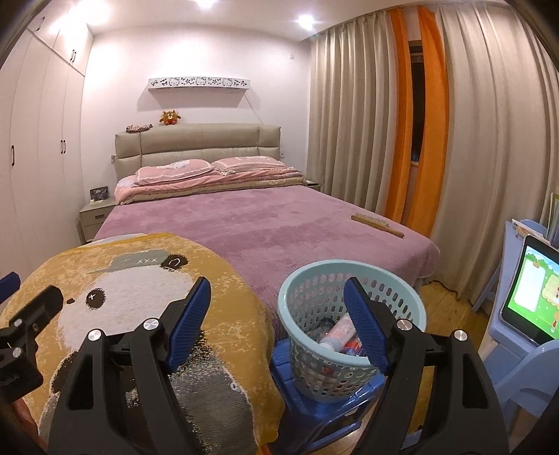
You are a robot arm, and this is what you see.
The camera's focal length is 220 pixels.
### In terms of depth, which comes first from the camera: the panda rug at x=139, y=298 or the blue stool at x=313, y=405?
The panda rug is closer to the camera.

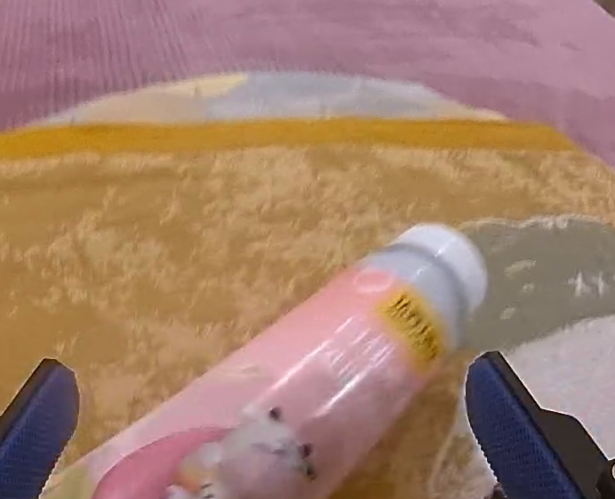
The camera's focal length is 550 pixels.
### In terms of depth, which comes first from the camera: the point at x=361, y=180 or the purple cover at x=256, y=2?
The point at x=361, y=180 is closer to the camera.

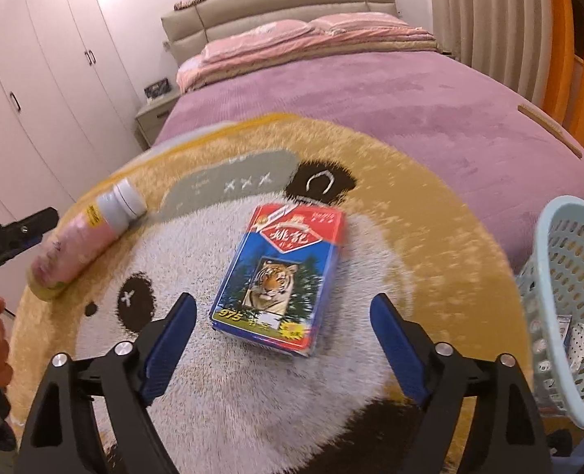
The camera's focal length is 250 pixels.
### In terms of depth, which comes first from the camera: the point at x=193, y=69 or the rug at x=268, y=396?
The rug at x=268, y=396 is closer to the camera.

